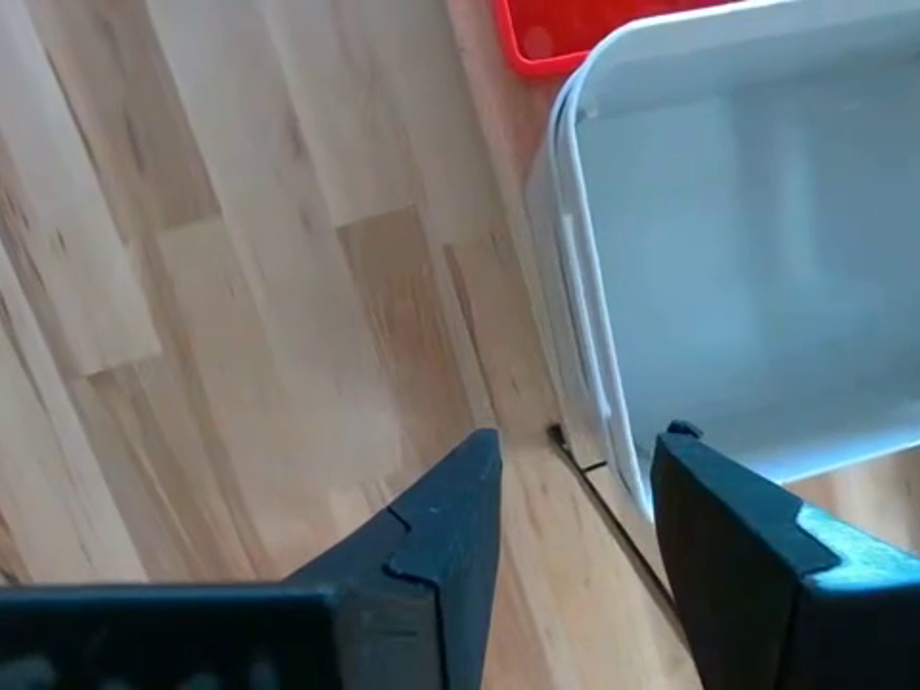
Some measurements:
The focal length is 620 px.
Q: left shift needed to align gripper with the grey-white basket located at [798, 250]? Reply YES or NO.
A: NO
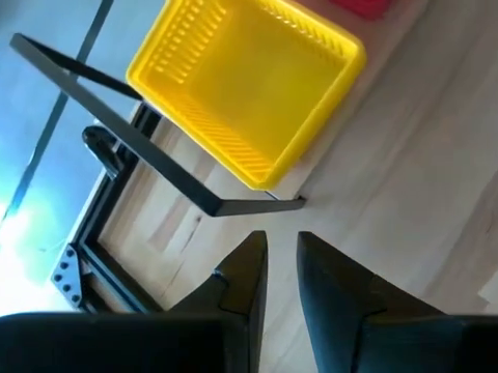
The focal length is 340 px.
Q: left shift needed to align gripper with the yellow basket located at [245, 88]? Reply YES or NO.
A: YES
